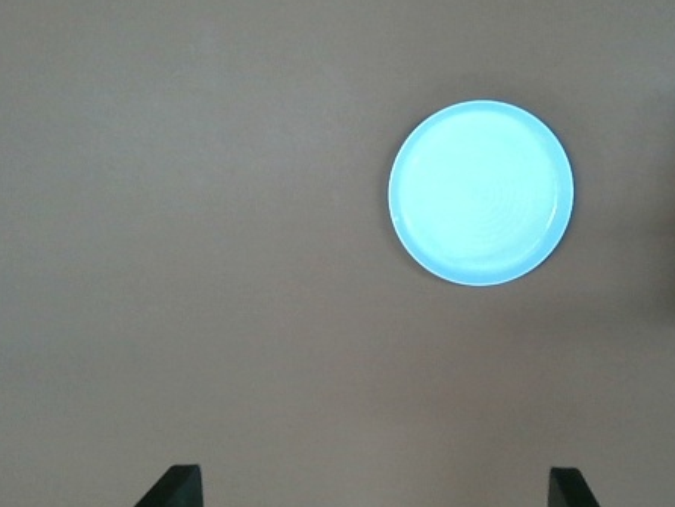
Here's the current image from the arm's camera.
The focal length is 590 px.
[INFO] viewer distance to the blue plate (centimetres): 60
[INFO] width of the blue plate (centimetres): 18
